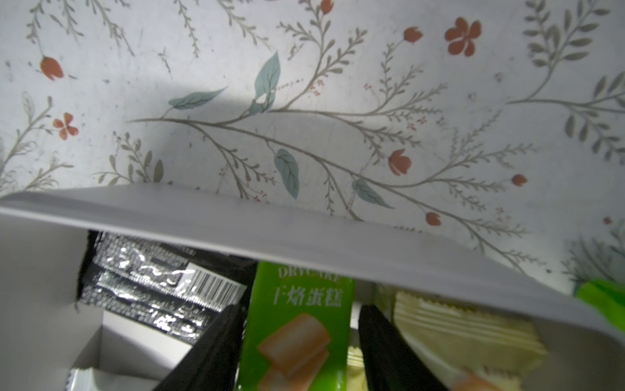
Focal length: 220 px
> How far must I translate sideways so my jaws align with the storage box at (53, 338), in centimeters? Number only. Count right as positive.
-10.5
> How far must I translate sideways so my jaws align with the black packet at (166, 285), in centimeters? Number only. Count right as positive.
-6.6
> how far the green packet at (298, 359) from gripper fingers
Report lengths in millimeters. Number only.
19
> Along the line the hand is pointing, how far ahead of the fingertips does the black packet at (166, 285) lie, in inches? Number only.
0.5
